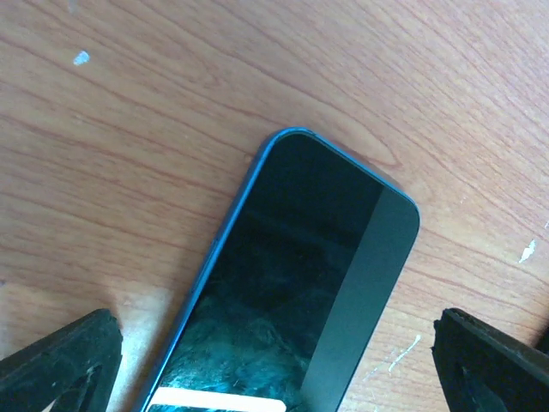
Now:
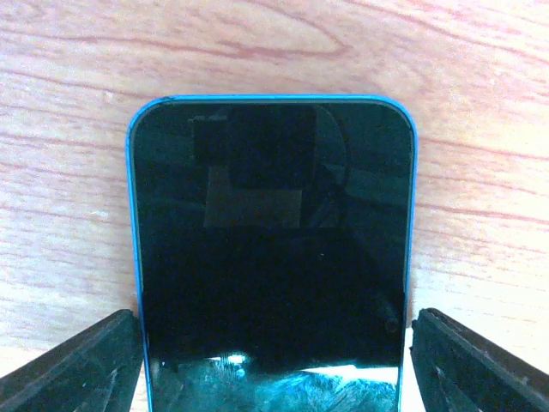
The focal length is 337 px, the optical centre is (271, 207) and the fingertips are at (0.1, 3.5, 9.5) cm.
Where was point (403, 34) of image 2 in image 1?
[428, 164]
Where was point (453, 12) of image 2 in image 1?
[452, 158]
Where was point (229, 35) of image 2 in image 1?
[339, 138]
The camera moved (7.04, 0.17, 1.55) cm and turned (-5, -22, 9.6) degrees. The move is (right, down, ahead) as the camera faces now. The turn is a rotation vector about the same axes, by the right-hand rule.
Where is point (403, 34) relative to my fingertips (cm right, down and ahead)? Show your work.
Same point in image 1: (428, 164)
Lens distortion: small
Without the rotation = (428, 164) rotated by (5, 22, -9.6) degrees = (621, 66)
Parallax in x = 621 − 403 = 218 px
Pixels from centre = 621 − 271 = 350 px
Depth = (focal length × move right − pixels from centre × move ahead) / parallax = (337 × 7.04 − 350 × 1.55) / 218 = (2372.48 − 542.5) / 218 = 1829.98 / 218 = 8.4 cm
Right of the camera = (x − centre x) × depth / focal length = (403 − 271) × 8.4 / 337 = 3.3 cm
Down from the camera = (y − centre y) × depth / focal length = (34 − 207) × 8.4 / 337 = -4.3 cm
From the fingertips = (right, down, depth) − fingertips = (3.3, -4.3, 8.4) − (0.1, 3.5, 9.5) = (3.2, -7.8, -1.1) cm
Between the fingers? no
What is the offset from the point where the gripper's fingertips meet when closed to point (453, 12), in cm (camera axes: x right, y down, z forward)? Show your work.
Same point in image 1: (452, 158)
Lens distortion: small
Without the rotation = (452, 158) rotated by (5, 22, -9.6) degrees = (664, 47)
Parallax in x = 664 − 453 = 211 px
Pixels from centre = 664 − 271 = 393 px
Depth = (focal length × move right − pixels from centre × move ahead) / parallax = (337 × 7.04 − 393 × 1.55) / 211 = (2372.48 − 609.15) / 211 = 1763.33 / 211 = 8.4 cm
Right of the camera = (x − centre x) × depth / focal length = (453 − 271) × 8.4 / 337 = 4.5 cm
Down from the camera = (y − centre y) × depth / focal length = (12 − 207) × 8.4 / 337 = -4.9 cm
From the fingertips = (right, down, depth) − fingertips = (4.5, -4.9, 8.4) − (0.1, 3.5, 9.5) = (4.4, -8.4, -1.1) cm
Between the fingers? no
